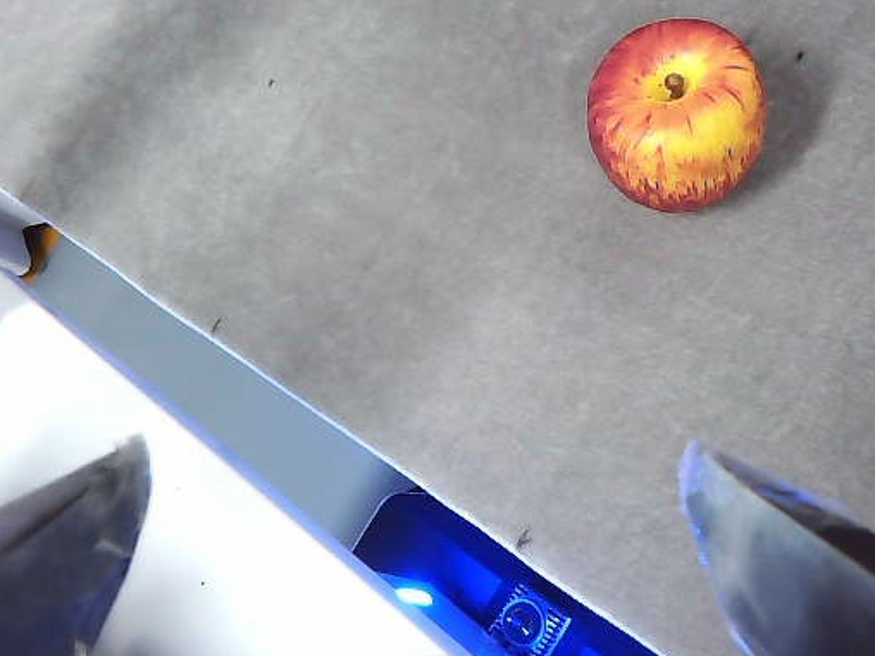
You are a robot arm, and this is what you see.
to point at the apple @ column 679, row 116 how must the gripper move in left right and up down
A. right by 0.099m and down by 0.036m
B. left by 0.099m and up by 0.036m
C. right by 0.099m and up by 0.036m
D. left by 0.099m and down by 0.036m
C
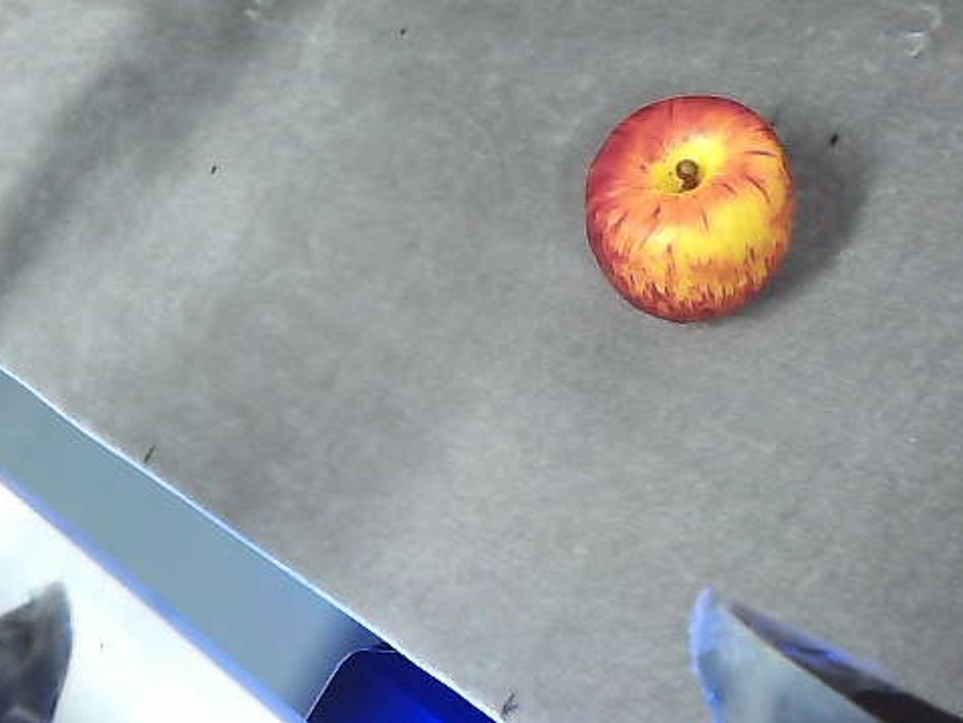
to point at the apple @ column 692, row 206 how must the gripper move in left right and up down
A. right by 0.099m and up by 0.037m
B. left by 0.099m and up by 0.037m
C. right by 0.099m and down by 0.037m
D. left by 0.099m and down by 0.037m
A
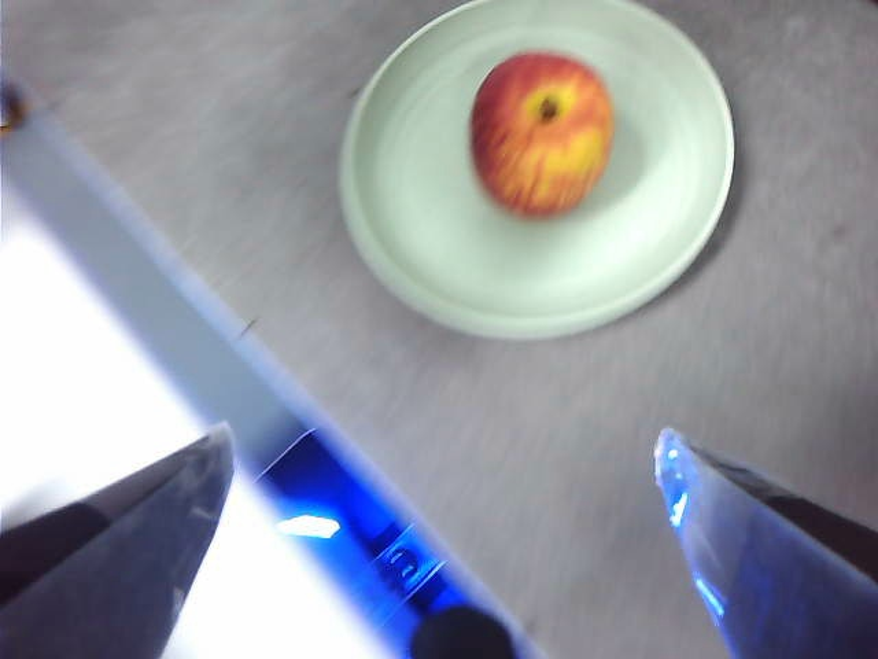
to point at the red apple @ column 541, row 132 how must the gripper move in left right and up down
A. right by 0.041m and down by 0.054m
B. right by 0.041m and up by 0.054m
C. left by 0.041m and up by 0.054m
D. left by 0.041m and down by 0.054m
B
